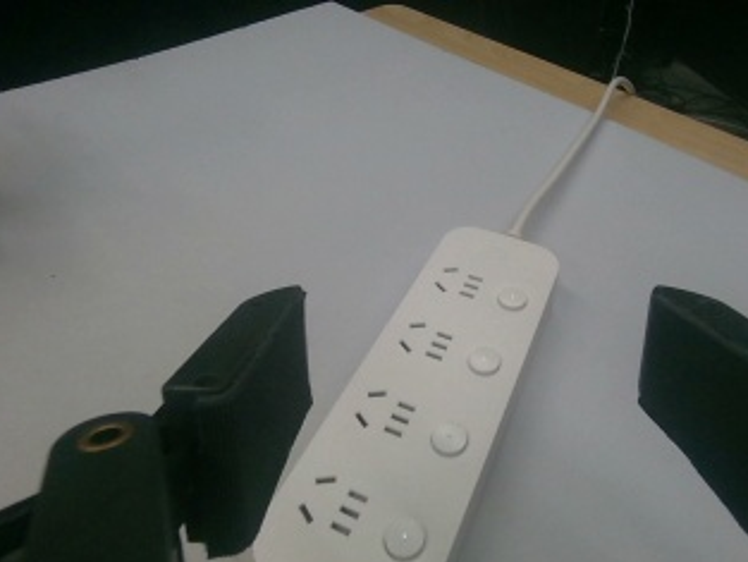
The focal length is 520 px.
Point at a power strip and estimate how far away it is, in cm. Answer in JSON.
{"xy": [374, 501], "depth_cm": 19.2}
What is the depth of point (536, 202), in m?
0.35
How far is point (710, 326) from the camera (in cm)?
8.1
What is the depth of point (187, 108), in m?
0.46
